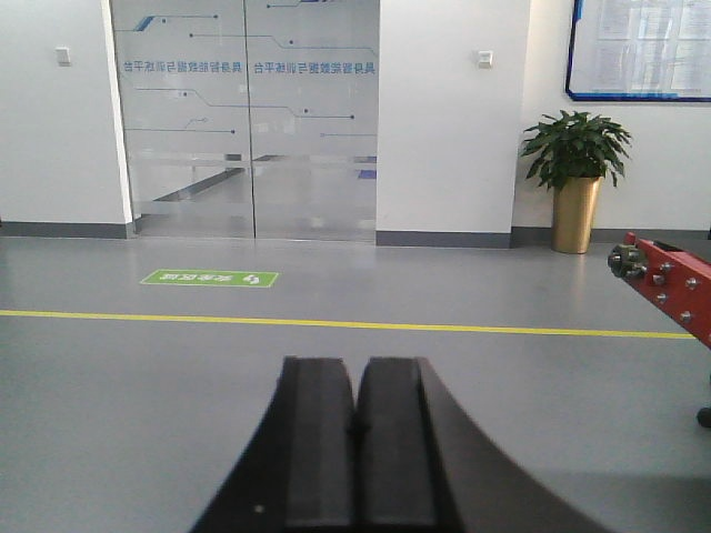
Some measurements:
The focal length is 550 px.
### Which one's further back, pixel column 497, row 503 or pixel column 488, row 222?
Pixel column 488, row 222.

### What's the straight distance from pixel column 307, row 42 over to pixel column 64, row 150?
1.84 meters.

### I'd like to know the distance between pixel column 497, row 503 and pixel column 121, row 293.
3.05 meters.

### distance camera pixel column 121, row 293
2.86 meters.

### What distance separates pixel column 307, row 42 from the camera?
3.61 meters.

### Can you tell how far pixel column 8, row 443 is from the camera?
1.62 meters.

### Roughly how far is pixel column 488, row 222 from pixel column 8, row 443 in the actual scene?
2.98 meters.

